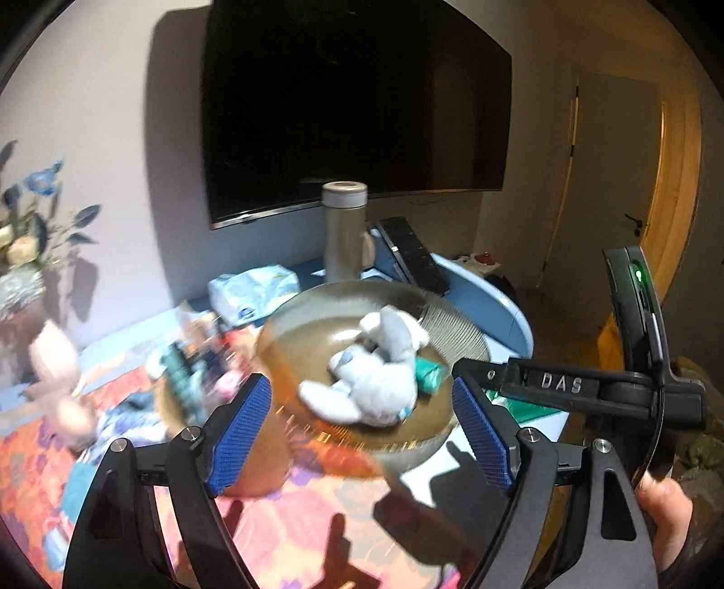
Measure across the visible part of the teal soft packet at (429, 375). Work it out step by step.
Physical size ≈ 4.3 cm
Edge pixels: (425, 396), (432, 361)
Apparent size = √((432 − 425)² + (396 − 361)²) = 36 px
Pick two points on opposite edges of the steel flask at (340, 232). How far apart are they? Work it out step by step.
Physical size ≈ 6.2 cm
Edge pixels: (326, 232), (364, 232)
Apparent size = 364 − 326 = 38 px
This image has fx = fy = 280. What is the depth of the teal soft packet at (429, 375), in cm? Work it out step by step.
Depth = focal length × physical size ÷ apparent size = 280 × 4.3 ÷ 36 = 33.4 cm
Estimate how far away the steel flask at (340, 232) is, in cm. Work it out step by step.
Depth = focal length × physical size ÷ apparent size = 280 × 6.2 ÷ 38 = 45.7 cm
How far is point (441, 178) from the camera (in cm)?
62.7
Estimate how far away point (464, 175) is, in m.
0.686
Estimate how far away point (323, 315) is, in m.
0.412
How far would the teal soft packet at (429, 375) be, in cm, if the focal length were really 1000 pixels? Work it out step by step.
Depth = focal length × physical size ÷ apparent size = 1000 × 4.3 ÷ 36 = 119.4 cm
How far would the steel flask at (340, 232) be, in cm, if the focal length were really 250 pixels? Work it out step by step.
Depth = focal length × physical size ÷ apparent size = 250 × 6.2 ÷ 38 = 40.8 cm
